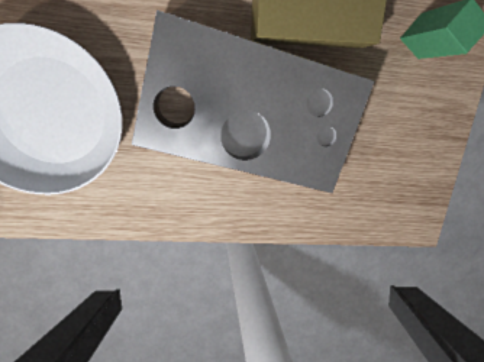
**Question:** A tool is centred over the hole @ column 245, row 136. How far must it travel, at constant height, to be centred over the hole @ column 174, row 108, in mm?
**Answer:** approx. 68 millimetres

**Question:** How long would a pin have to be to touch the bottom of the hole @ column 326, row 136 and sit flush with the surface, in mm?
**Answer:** approx. 6 millimetres

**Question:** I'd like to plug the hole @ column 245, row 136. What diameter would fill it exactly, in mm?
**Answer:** approx. 46 millimetres

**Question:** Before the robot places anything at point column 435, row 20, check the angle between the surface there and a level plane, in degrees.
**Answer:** approx. 90°

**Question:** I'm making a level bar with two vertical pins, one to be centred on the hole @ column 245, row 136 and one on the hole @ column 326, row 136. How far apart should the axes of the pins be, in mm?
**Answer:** approx. 78 millimetres

